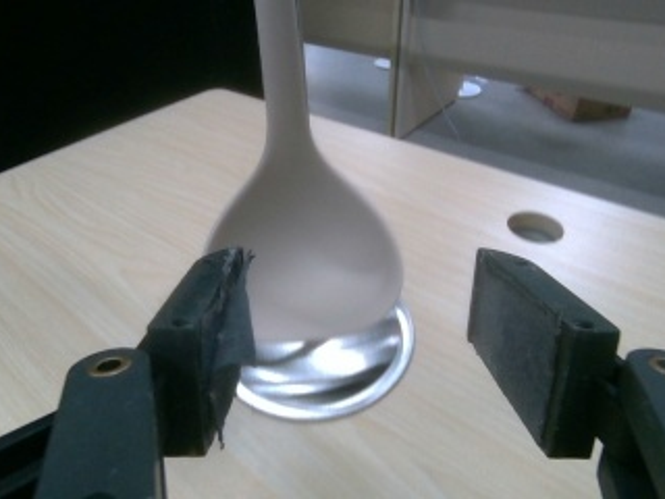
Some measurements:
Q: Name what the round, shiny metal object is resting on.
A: A light wood-look tabletop
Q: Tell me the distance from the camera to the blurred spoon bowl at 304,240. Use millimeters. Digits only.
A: 207
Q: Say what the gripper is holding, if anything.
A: The gripper's jaws are open and it isn't holding anything.
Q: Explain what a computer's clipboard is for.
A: It temporarily stores copied or cut data so it can be pasted elsewhere.
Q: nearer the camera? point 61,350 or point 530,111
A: point 61,350
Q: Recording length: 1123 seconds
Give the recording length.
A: 1123 seconds
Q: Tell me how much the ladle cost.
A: Can't tell its price from a photo
